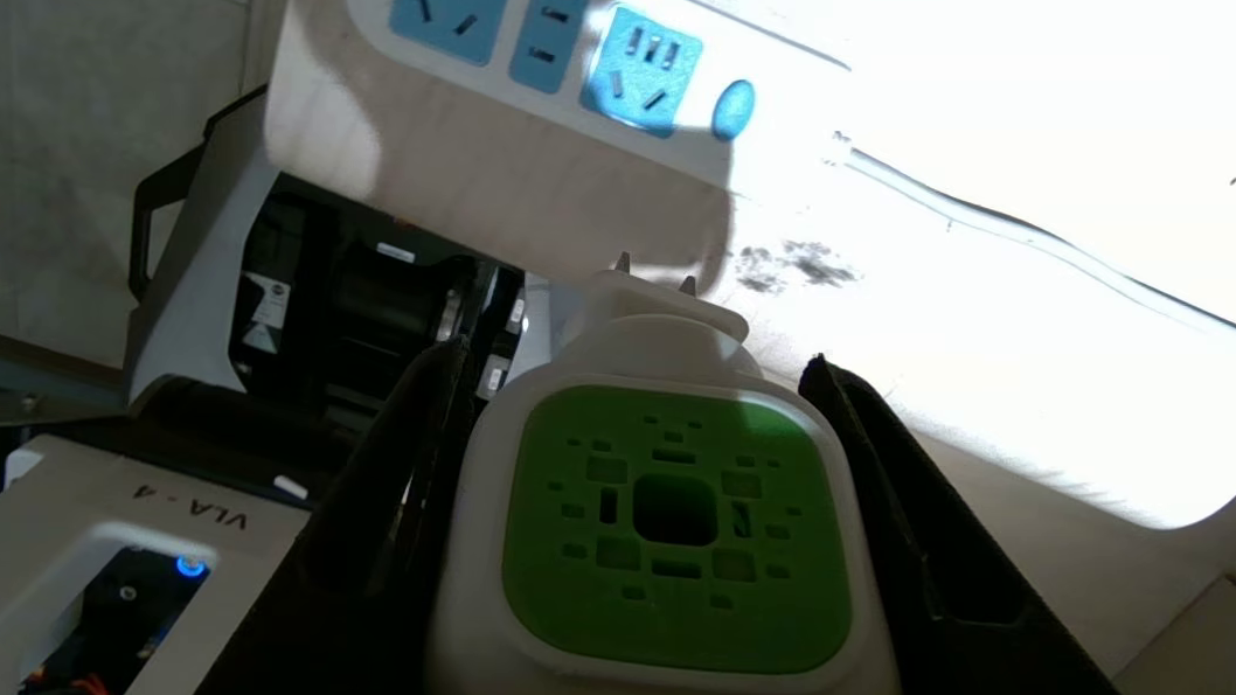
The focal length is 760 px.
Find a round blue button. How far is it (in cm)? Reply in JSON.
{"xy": [735, 104], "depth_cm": 28.5}
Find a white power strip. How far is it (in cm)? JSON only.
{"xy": [765, 162], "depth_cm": 29.4}
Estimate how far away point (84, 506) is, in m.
0.379
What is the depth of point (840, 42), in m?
0.277
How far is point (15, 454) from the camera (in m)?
0.397
